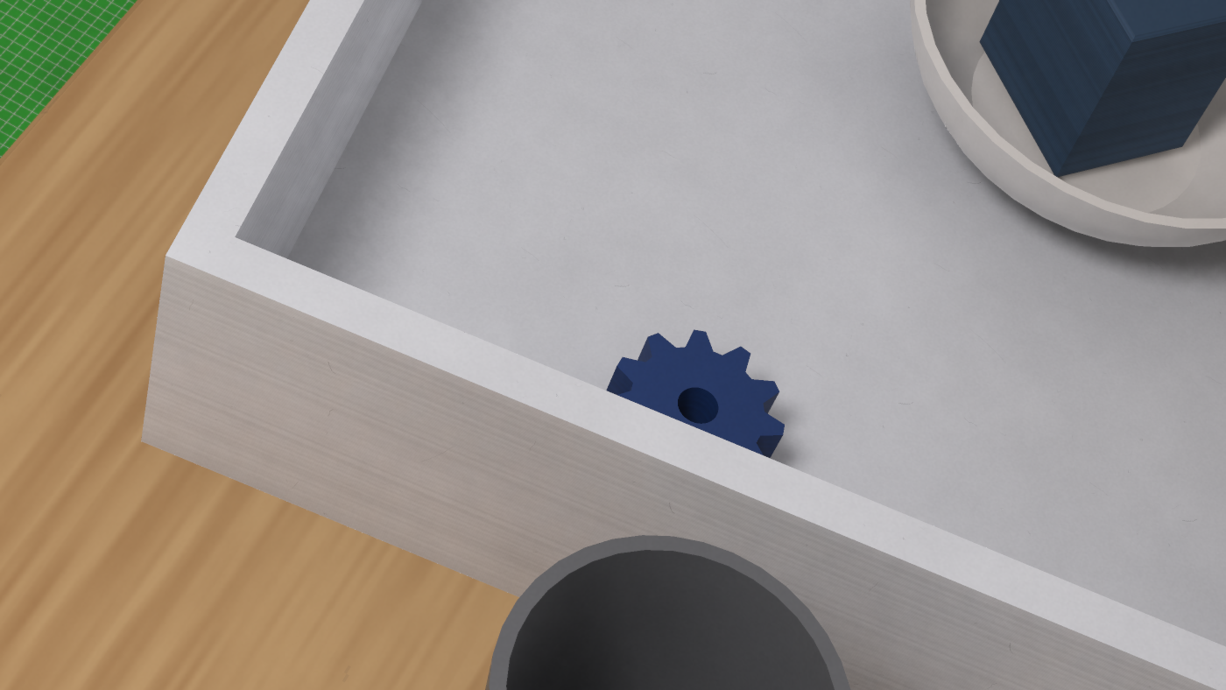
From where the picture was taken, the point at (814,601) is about 20 inches away.
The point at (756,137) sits 25 inches from the camera.
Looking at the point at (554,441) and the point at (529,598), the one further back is the point at (554,441).
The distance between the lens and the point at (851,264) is 24 inches.
